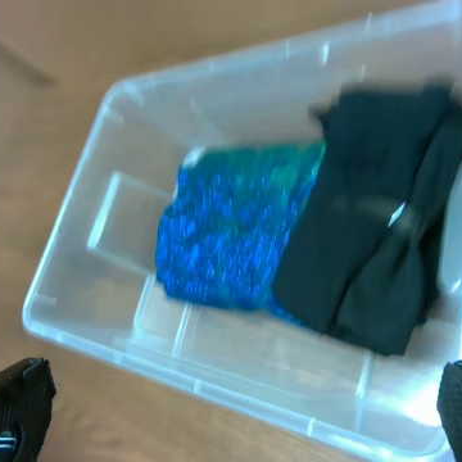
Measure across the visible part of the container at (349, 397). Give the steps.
True size ≈ 28.8 cm
Opposite edges: (229, 407), (345, 25)
Apparent size = √((345 − 229)² + (407 − 25)²) = 399 px
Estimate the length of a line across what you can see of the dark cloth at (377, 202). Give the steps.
True size ≈ 18.4 cm
Opposite edges: (342, 337), (407, 91)
Apparent size = √((407 − 342)² + (337 − 91)²) = 254 px
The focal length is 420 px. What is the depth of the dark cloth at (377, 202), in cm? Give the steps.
Depth = focal length × true size / apparent size = 420 × 18.4 / 254 = 30.4 cm
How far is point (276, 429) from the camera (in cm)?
36.6
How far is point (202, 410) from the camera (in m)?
0.413
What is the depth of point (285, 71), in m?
0.359
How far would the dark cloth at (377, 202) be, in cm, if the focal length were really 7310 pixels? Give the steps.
Depth = focal length × true size / apparent size = 7310 × 18.4 / 254 = 529.5 cm
